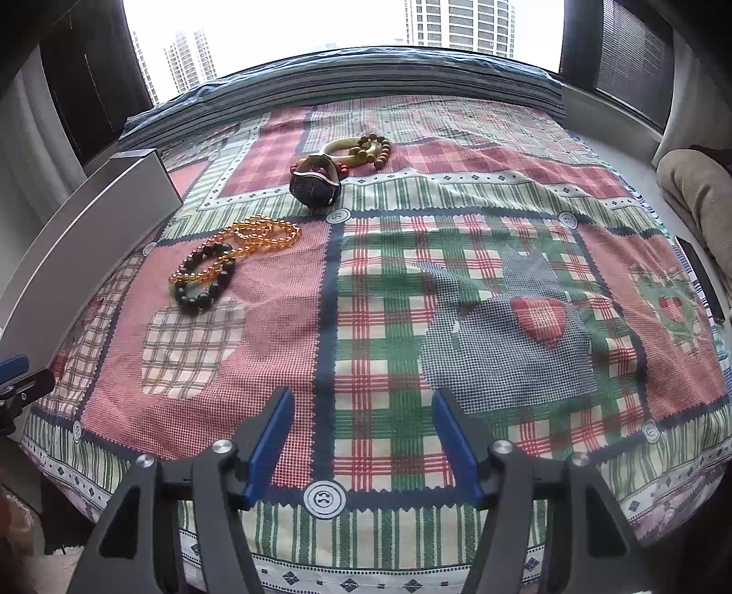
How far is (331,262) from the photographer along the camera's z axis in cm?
22.3

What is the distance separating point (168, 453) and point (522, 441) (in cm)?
23.1

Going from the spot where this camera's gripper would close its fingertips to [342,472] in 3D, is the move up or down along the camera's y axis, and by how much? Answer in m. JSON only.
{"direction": "down", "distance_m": 0.051}

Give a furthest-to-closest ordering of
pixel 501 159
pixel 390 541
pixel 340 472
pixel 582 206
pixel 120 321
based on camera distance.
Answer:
pixel 501 159
pixel 582 206
pixel 120 321
pixel 340 472
pixel 390 541

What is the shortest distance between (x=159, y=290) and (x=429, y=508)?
29.7 cm

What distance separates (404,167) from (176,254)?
27.6 cm

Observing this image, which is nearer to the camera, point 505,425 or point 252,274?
point 505,425

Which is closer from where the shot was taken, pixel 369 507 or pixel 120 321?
pixel 369 507

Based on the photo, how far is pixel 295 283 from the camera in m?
0.22

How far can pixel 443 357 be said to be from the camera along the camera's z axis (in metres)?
0.17

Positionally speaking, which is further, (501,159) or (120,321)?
(501,159)

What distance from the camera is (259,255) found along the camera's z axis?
0.24m

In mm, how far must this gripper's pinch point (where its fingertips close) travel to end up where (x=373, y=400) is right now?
35

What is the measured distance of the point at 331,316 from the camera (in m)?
0.20

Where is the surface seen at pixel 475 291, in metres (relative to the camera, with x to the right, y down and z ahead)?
(0.082, -0.018, 0.191)

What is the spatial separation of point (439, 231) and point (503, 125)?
1.237 feet

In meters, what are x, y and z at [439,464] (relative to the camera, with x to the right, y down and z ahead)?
(0.044, 0.083, 0.137)

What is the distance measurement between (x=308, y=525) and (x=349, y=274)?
171 millimetres

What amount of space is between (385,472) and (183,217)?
364 millimetres

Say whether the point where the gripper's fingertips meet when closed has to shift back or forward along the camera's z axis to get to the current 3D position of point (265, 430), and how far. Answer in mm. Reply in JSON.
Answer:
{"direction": "back", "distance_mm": 48}

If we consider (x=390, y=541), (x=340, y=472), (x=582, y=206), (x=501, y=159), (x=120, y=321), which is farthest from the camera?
(x=501, y=159)

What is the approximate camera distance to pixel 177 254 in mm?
261

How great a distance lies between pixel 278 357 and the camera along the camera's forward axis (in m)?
0.18

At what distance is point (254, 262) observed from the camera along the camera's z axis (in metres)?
0.23

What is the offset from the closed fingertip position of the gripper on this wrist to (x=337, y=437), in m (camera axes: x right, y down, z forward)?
(-0.015, 0.033, 0.023)

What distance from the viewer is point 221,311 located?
8.21 inches

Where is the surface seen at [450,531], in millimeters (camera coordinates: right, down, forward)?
(47, 115, 111)
